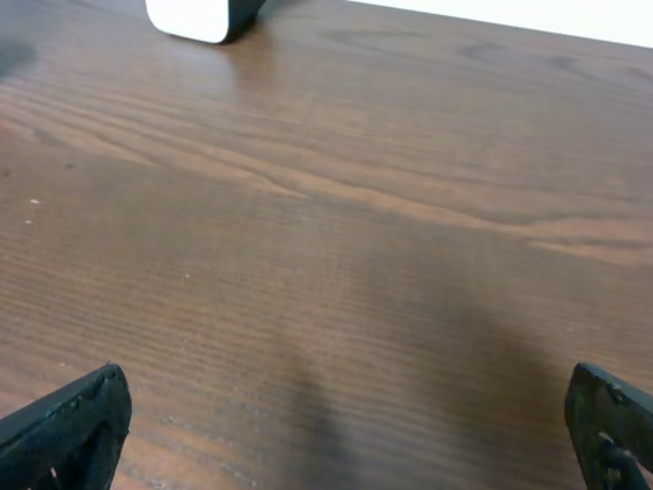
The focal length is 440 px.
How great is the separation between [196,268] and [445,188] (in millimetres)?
167

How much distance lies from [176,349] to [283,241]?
0.274ft

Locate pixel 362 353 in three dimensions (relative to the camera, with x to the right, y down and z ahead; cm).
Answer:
(1.7, 5.2, 21.1)

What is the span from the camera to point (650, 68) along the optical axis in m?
0.428

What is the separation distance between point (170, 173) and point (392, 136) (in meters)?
0.162

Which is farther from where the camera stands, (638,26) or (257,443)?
(638,26)

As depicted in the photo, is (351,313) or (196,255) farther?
(196,255)

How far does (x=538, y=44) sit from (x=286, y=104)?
29.1 centimetres

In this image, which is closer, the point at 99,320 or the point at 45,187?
the point at 99,320

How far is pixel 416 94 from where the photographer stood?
1.239 feet

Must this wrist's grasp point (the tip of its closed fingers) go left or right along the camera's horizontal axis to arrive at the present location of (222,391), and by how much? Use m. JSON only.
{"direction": "left", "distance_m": 0.049}

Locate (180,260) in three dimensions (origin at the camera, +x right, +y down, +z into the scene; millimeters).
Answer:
(-80, 9, 246)

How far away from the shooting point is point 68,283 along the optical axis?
234mm

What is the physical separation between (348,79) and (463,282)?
0.759 feet

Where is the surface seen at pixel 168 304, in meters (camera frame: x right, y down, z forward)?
(-0.080, 0.030, 0.227)

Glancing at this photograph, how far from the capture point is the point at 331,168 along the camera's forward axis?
305 mm

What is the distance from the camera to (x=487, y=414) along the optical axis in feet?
0.629

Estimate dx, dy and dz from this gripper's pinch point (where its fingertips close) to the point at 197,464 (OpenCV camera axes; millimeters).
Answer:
(-54, 53, 81)

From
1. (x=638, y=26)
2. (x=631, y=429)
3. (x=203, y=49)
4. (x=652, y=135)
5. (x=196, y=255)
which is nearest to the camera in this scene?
(x=631, y=429)

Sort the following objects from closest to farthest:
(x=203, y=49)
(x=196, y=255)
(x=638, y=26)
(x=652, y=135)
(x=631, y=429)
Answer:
1. (x=631, y=429)
2. (x=196, y=255)
3. (x=652, y=135)
4. (x=203, y=49)
5. (x=638, y=26)

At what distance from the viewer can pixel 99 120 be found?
1.105 ft

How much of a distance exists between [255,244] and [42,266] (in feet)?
0.373

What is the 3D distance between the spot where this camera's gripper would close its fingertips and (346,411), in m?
0.104

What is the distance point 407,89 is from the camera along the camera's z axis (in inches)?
15.07

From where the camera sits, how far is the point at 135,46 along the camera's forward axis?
42.2 centimetres

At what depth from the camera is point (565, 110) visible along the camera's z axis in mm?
368

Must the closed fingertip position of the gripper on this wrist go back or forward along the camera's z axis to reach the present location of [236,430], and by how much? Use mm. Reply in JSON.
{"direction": "forward", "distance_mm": 90}
